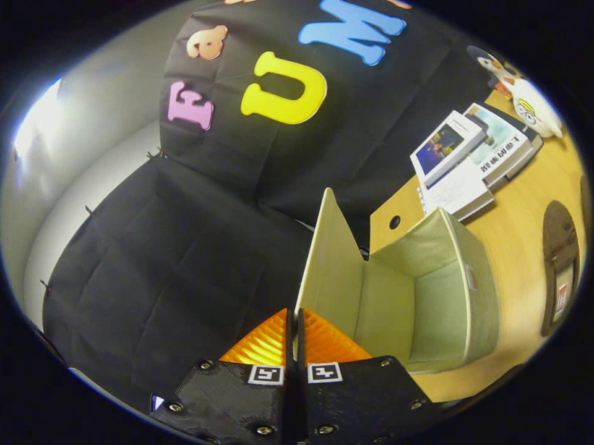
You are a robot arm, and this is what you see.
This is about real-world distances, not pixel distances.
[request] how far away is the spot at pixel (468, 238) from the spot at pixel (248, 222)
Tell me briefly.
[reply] ~897 mm
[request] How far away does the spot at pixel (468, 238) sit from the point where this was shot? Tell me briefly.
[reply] 232 mm.
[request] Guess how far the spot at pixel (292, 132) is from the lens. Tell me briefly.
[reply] Roughly 751 mm from the viewpoint.
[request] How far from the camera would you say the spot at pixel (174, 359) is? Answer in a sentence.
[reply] Its depth is about 484 mm.
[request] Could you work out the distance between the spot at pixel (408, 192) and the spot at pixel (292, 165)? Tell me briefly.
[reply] About 506 mm apart.
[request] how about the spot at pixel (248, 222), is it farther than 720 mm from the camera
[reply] Yep
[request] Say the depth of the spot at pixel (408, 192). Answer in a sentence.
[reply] The camera is 647 mm from the spot at pixel (408, 192).
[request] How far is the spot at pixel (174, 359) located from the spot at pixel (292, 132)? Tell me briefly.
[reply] Roughly 1133 mm in a straight line.
